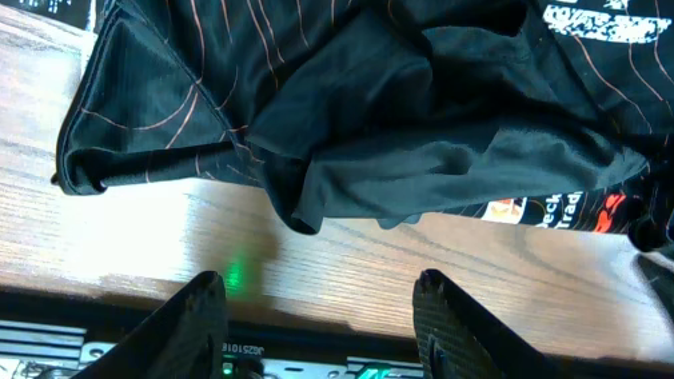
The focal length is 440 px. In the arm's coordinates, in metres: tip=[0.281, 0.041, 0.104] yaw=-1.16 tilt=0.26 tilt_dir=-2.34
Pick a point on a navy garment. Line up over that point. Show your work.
Navy garment: pixel (399, 58)
Spot straight below the gripper: (295, 78)
Offset right in the picture ≈ 0.038 m
Offset up in the picture ≈ 0.007 m
Picture right, in the arm's axes = (cos(yaw), sin(yaw)) = (cos(-1.16), sin(-1.16)) = (0.399, -0.917)
Picture up, in the arm's axes = (-sin(yaw), cos(yaw)) = (0.917, 0.399)
Move = offset right · picture right + offset up · picture up = 0.038 · (0.399, -0.917) + 0.007 · (0.917, 0.399) = (0.022, -0.032) m
Goal = tip + move = (0.281, 0.041) + (0.022, -0.032) = (0.303, 0.009) m
Length of the move = √(0.022² + (-0.032)²) = 0.039 m
Lined up before the move (within 0.02 m)? 0.039 ≥ 0.02, so no
